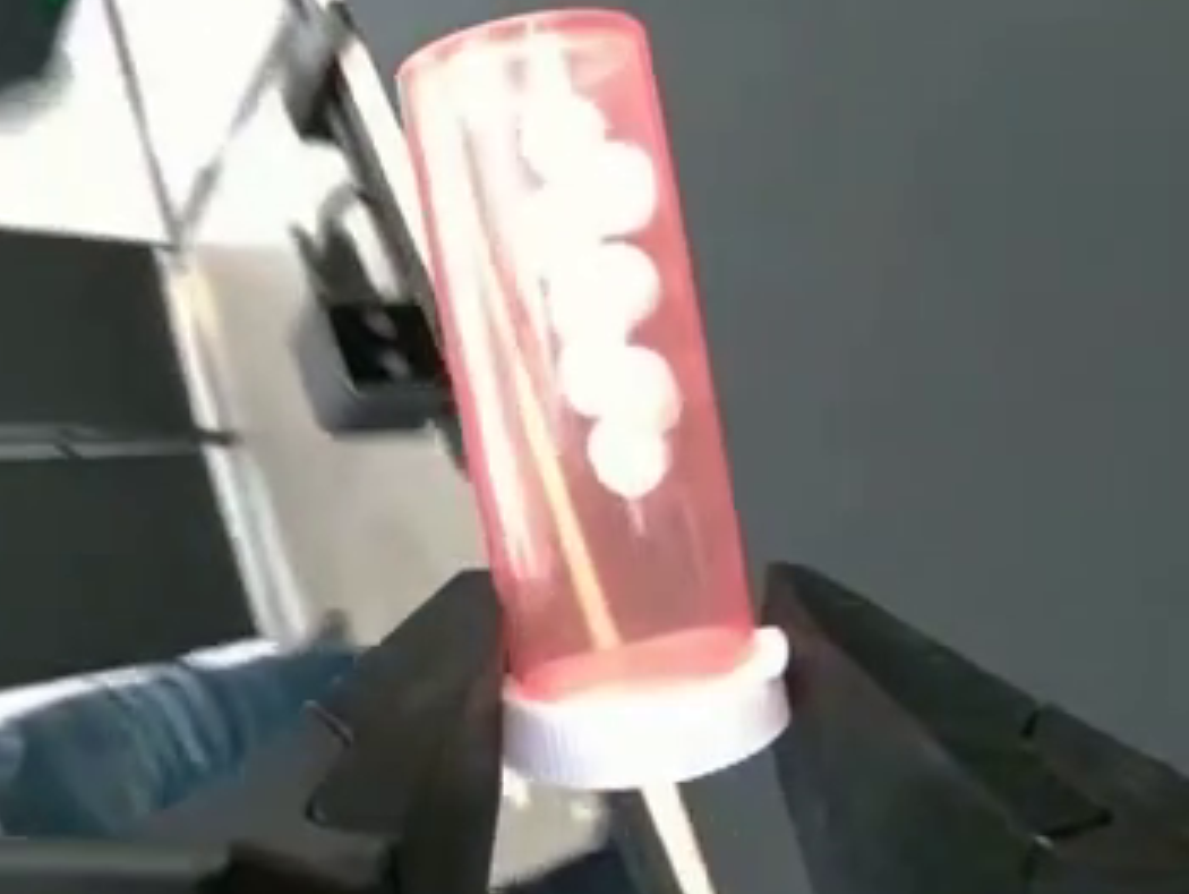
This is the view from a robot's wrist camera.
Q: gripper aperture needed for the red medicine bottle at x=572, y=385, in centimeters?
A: 2.3 cm
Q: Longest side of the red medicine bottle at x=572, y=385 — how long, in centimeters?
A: 6.7 cm
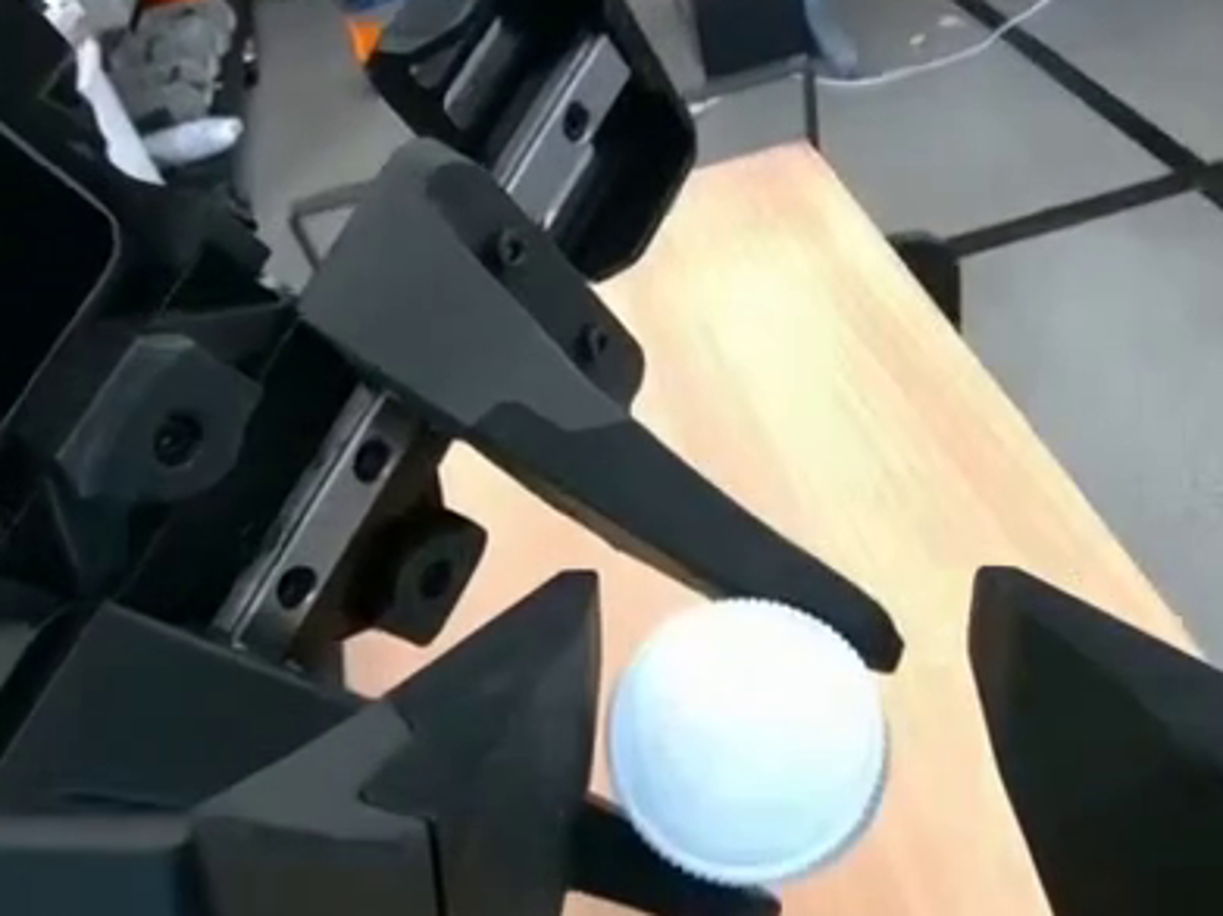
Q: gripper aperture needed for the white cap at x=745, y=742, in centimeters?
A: 2.7 cm
